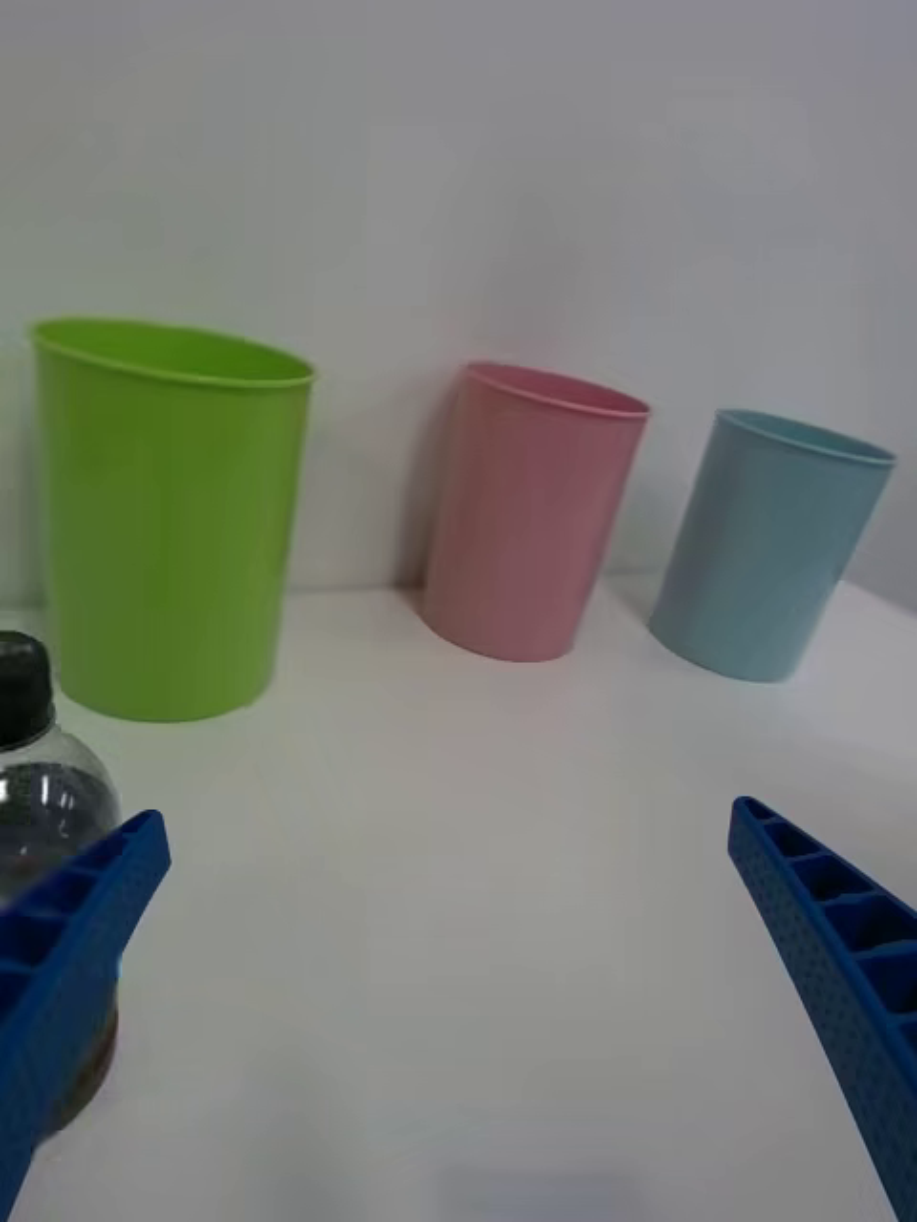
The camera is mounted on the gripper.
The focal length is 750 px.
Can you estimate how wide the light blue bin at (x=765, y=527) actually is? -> 5.8 inches
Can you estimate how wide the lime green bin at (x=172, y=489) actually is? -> 5.4 inches
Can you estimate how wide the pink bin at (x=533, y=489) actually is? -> 5.5 inches
